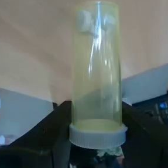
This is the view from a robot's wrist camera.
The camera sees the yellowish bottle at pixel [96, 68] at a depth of 8 cm.
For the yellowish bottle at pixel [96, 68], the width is 2 cm.
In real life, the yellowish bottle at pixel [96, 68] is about 6 cm long.
